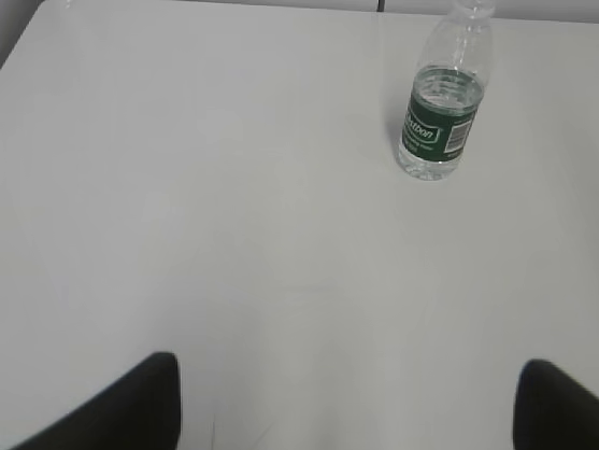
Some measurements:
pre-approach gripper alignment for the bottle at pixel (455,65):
Right by 8.0 cm, then up by 5.2 cm
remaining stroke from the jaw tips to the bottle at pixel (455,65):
32.5 cm
